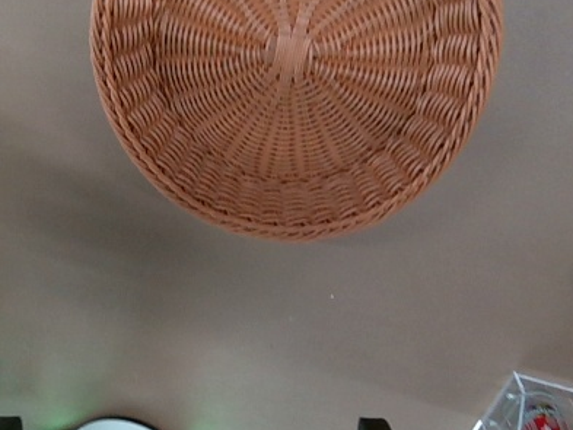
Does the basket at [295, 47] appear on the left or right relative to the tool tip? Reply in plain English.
Going by the photo, right.
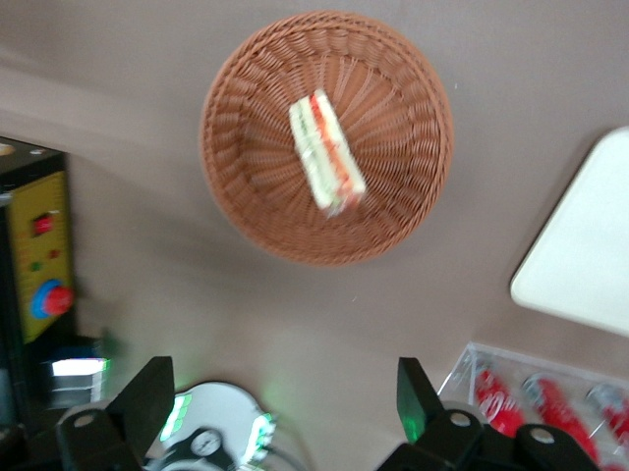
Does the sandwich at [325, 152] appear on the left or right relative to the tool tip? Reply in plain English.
Going by the photo, right.
